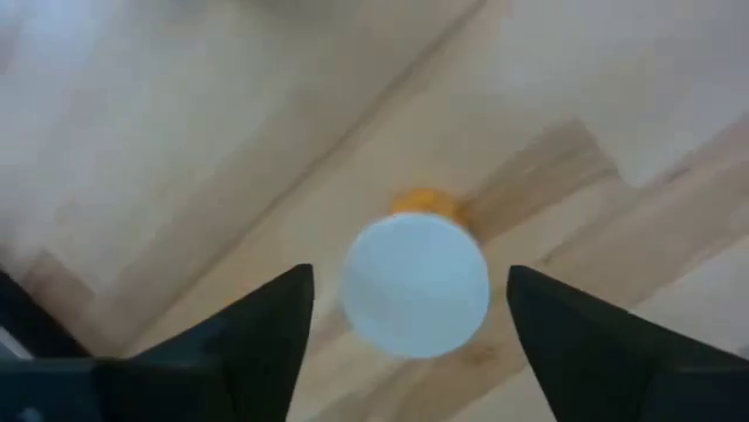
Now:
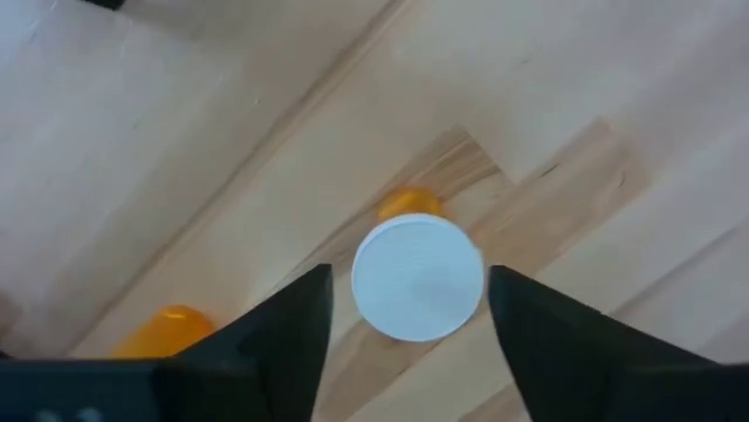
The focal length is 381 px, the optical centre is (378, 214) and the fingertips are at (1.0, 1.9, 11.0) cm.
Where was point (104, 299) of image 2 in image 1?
[171, 290]
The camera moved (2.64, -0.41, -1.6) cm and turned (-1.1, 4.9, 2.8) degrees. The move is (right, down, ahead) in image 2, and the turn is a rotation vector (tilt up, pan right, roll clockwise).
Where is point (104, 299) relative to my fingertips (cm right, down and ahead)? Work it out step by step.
In image 1: (171, 290)
Lens distortion: small
Without the rotation = (171, 290) rotated by (1.1, -4.9, -2.8) degrees = (132, 297)
Disparity in x = 132 - 104 = 28 px
Pixels from centre = 132 - 378 = -246 px
Depth = (focal length × move right - pixels from centre × move ahead) / disparity = (381 × 2.64 - (-246) × (-1.6)) / 28 = (1005.84 - 393.6) / 28 = 612.24 / 28 = 21.9 cm
Right of the camera ≈ -15.9 cm
Down from the camera ≈ 5.0 cm
Offset = (right, down, depth) - fingertips = (-15.9, 5.0, 21.9) - (1.0, 1.9, 11.0) = (-16.9, 3.1, 10.9) cm
Is that point where the fingertips would close? no
